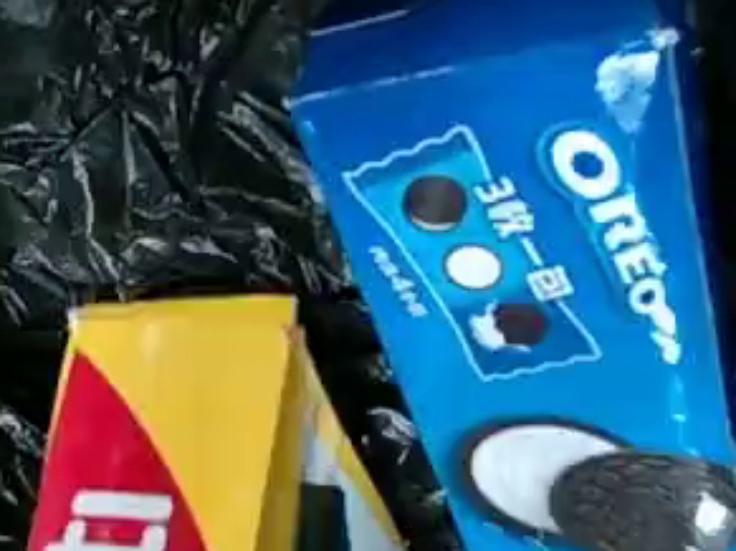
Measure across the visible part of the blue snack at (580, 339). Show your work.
Real size ≈ 5.9 cm
Edge pixels: (392, 364), (718, 322)
Size in the image = √((718 − 392)² + (364 − 322)²) = 329 px
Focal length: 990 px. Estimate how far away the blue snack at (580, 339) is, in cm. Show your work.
Depth = focal length × real size ÷ size in the image = 990 × 5.9 ÷ 329 = 17.8 cm
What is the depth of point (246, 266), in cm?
25.8
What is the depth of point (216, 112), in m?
0.229
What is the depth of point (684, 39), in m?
0.148
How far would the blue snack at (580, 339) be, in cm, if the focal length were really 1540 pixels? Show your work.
Depth = focal length × real size ÷ size in the image = 1540 × 5.9 ÷ 329 = 27.6 cm
